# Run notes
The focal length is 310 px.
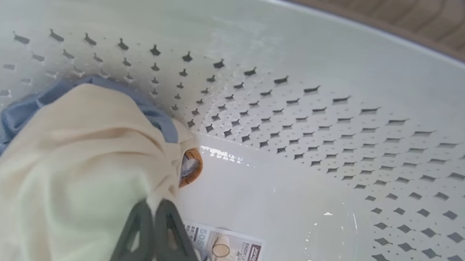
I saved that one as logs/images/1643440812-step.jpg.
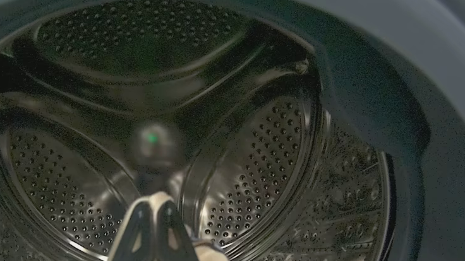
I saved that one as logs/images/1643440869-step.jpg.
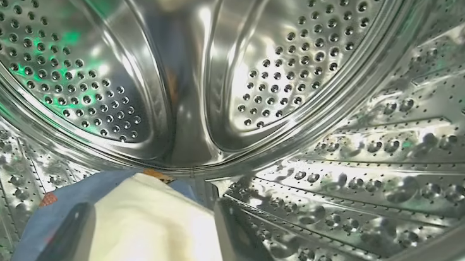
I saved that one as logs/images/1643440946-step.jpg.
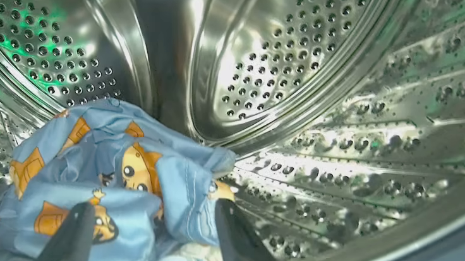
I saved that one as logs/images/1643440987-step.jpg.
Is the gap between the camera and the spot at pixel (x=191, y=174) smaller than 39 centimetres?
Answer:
Yes.
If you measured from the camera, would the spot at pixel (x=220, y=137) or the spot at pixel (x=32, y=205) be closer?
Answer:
The spot at pixel (x=32, y=205).
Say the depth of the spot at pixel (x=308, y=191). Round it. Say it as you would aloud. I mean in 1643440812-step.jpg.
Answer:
Twenty-three centimetres.
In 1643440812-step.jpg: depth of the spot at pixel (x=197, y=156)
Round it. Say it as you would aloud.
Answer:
Twenty-two centimetres.
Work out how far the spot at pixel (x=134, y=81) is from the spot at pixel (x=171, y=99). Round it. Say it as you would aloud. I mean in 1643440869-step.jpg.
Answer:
Five centimetres.
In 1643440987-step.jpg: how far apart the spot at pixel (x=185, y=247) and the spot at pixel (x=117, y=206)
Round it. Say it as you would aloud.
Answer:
Five centimetres.
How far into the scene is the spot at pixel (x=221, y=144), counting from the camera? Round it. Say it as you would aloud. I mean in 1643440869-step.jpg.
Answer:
Forty-four centimetres.
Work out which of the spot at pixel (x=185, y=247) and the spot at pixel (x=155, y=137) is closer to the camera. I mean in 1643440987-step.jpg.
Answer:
The spot at pixel (x=185, y=247).
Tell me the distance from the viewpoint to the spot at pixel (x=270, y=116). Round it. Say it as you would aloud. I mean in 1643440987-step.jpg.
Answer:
Forty-one centimetres.
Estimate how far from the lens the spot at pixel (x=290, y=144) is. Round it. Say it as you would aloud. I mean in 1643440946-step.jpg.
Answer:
Thirty-nine centimetres.
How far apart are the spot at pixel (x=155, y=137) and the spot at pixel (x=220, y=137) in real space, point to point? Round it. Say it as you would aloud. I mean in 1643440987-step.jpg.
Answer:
Nineteen centimetres.
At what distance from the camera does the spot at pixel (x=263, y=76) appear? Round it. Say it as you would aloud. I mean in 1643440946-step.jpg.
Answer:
Thirty-eight centimetres.
